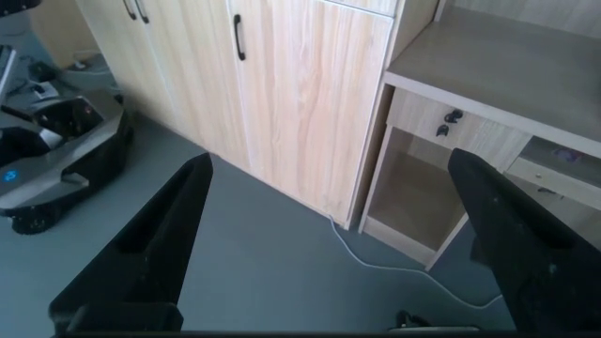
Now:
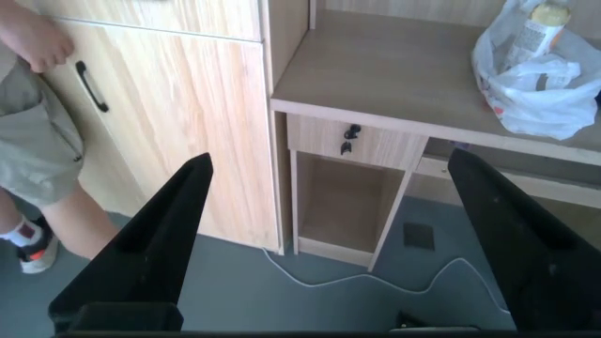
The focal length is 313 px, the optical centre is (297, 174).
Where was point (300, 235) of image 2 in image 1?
[369, 214]
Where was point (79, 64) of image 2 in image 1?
[236, 16]
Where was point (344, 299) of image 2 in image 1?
[395, 286]
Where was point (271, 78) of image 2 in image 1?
[391, 52]
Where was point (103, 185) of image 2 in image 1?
[216, 126]
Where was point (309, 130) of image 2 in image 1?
[412, 107]
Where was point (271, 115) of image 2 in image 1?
[381, 86]
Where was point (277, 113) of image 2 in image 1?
[387, 86]
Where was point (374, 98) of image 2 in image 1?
[484, 89]
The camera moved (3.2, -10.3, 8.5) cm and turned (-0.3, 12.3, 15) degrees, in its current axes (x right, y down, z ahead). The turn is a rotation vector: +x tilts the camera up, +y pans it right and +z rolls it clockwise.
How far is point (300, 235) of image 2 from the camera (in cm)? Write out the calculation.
Same point in image 1: (369, 214)
Lens distortion: small
With the camera's turn undone = (369, 214) rotated by (0.3, -12.3, -15) degrees = (309, 200)
Disparity in y = 200 − 235 = -35 px
Pixels from centre = 200 − 174 = 26 px
Depth = (focal length × move down − pixels from centre × move ahead) ÷ disparity = (313 × (-10.3) − 26 × 8.5) ÷ (-35) = (-3223.9 − 221) ÷ (-35) = -3444.9 ÷ (-35) = 98.4 cm
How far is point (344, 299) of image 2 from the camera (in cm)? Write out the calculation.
Same point in image 1: (395, 286)
Lens distortion: small
With the camera's turn undone = (395, 286) rotated by (0.3, -12.3, -15) degrees = (349, 259)
Disparity in y = 259 − 299 = -40 px
Pixels from centre = 259 − 174 = 85 px
Depth = (focal length × move down − pixels from centre × move ahead) ÷ disparity = (313 × (-10.3) − 85 × 8.5) ÷ (-40) = (-3223.9 − 722.5) ÷ (-40) = -3946.4 ÷ (-40) = 98.7 cm
